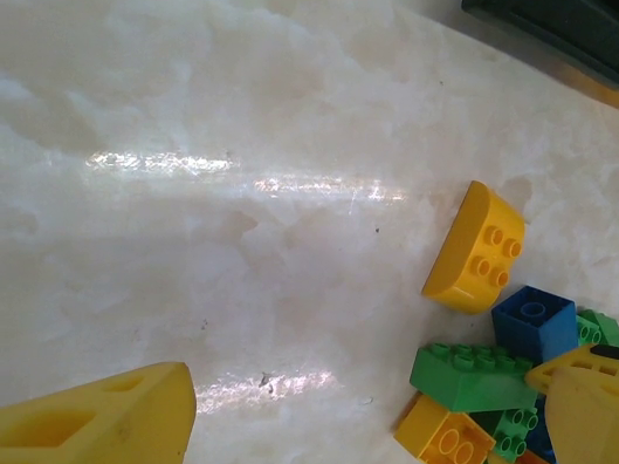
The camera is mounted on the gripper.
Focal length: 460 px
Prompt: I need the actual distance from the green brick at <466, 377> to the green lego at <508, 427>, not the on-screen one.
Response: Roughly 7.1 cm

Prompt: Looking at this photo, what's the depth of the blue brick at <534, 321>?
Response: Roughly 25.0 cm

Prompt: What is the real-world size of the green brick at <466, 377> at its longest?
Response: Roughly 5.8 cm

